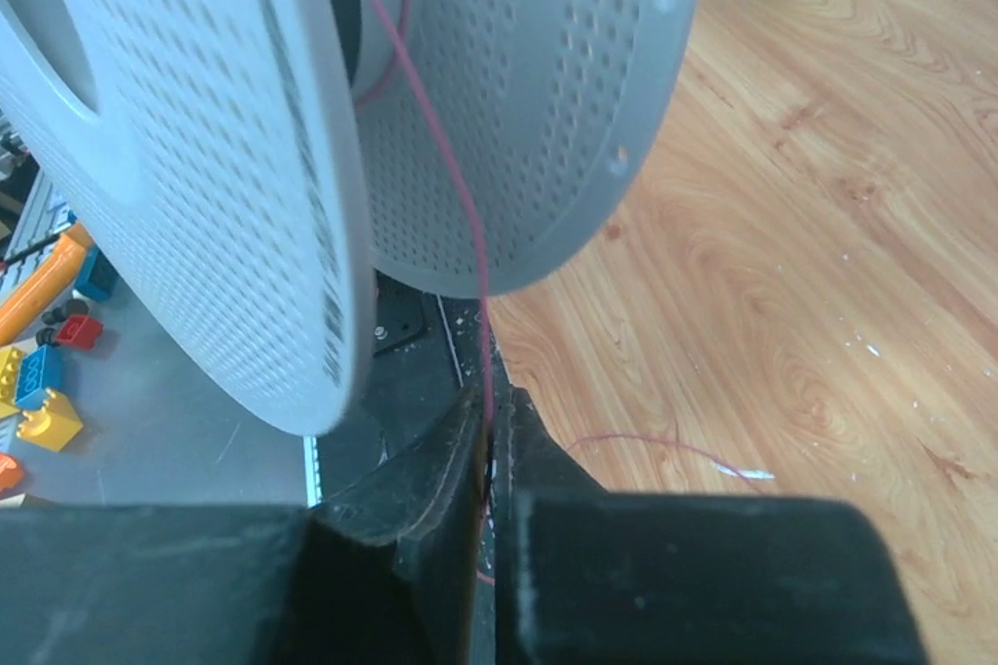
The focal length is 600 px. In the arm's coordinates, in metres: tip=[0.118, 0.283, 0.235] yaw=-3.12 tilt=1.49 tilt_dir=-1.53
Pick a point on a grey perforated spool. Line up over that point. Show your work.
Grey perforated spool: at (548, 72)
Going straight down, the gripper lands at: (639, 585)
Gap right in the image ≈ 0.037 m, after correcting for the viewing angle (in raw pixels, the point is left of the landing spot)
Gap up in the image ≈ 0.024 m
Image right, in the arm's axes = (cos(yaw), sin(yaw)) = (cos(-3.12), sin(-3.12)) = (-1.000, -0.022)
Image up, in the arm's axes = (-sin(yaw), cos(yaw)) = (0.022, -1.000)
Move = gap right · image right + gap up · image up = 0.037 · (-1.000, -0.022) + 0.024 · (0.022, -1.000) = (-0.036, -0.025) m
Target = tip + move = (0.118, 0.283) + (-0.036, -0.025) = (0.082, 0.258) m
Distance to move = √((-0.036)² + (-0.025)²) = 0.044 m
Lined up to begin with (within 0.02 m)? 0.044 ≥ 0.02, so no
